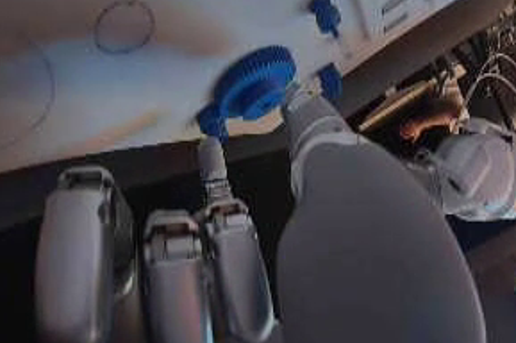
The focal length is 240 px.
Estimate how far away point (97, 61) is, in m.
0.07
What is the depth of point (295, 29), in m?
0.14
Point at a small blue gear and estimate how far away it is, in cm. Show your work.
Pixel: (250, 88)
Edge pixels: (198, 120), (293, 61)
Apparent size = √((293 − 198)² + (120 − 61)²) = 112 px
Real size ≈ 7.6 cm
Depth = focal length × real size / apparent size = 240 × 7.6 / 112 = 16.3 cm
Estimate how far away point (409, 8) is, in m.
0.16
